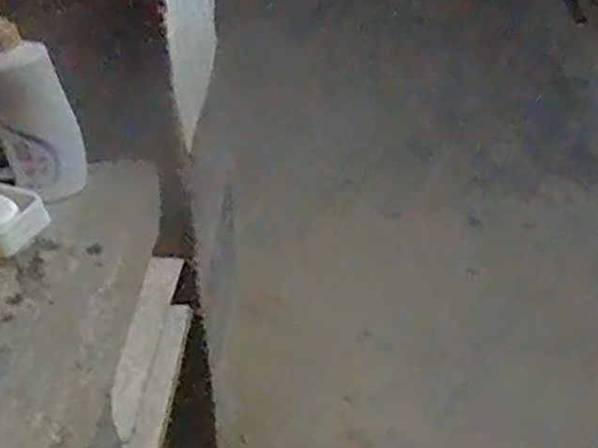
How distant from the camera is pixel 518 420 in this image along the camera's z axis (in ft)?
4.609

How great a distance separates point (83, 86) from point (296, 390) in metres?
0.838

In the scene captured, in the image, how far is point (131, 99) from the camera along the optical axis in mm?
889

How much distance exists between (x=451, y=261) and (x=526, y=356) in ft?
0.814

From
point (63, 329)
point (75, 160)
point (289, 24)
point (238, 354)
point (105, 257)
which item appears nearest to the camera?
point (63, 329)

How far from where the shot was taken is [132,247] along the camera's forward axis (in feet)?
3.087

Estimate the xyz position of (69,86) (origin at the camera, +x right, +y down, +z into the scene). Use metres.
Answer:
(-0.276, -0.166, 0.888)

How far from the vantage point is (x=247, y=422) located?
1.402 metres

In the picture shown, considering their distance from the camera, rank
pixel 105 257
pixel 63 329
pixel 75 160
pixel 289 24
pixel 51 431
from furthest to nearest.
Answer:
pixel 289 24 > pixel 75 160 > pixel 105 257 > pixel 63 329 > pixel 51 431

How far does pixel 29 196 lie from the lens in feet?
2.765

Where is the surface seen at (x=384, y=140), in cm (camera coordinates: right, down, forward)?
(16.6, -16.2, 142.2)

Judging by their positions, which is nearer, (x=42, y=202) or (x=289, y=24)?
(x=42, y=202)

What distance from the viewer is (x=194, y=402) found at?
1.330m

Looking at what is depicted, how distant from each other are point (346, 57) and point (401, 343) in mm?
639

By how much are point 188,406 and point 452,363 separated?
0.551 metres

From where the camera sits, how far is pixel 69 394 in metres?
0.652

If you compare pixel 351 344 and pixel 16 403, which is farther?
pixel 351 344

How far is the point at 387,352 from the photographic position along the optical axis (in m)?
1.590

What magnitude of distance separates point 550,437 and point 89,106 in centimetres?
101.9

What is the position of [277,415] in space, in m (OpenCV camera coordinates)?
(-0.042, 0.377, 1.436)

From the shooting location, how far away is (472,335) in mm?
1518

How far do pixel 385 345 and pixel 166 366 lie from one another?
693 millimetres
